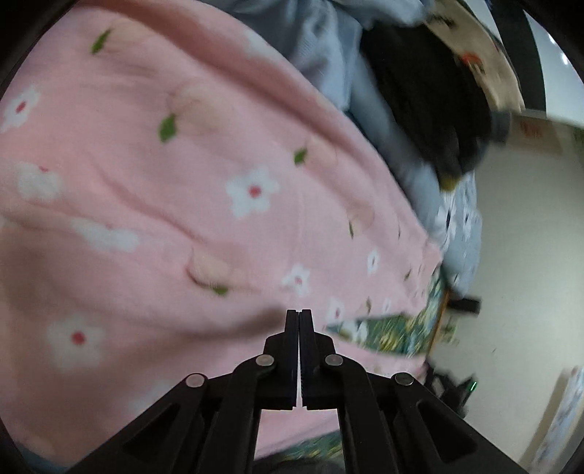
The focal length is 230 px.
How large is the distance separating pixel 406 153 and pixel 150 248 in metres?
0.33

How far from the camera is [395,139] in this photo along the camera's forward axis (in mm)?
261

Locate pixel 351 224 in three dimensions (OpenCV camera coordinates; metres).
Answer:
(0.059, -0.033, 0.227)

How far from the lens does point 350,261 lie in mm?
238

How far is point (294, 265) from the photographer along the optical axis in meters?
0.18

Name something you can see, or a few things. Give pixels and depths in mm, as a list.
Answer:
- pink fleece garment (183, 182): 114 mm

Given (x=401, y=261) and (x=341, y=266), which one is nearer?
(x=341, y=266)

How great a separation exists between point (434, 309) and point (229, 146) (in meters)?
0.81

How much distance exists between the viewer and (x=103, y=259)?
0.09 m

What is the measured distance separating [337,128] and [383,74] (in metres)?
0.15

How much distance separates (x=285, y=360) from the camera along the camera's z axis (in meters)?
0.09

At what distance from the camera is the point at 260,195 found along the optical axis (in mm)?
149

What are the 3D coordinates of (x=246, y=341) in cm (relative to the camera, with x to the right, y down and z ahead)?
(-3.6, 6.3, 15.4)

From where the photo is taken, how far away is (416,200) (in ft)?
1.19

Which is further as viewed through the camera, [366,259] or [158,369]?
[366,259]

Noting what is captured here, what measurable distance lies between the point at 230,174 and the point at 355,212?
0.467ft

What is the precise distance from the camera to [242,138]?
12.7 centimetres

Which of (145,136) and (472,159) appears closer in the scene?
(145,136)
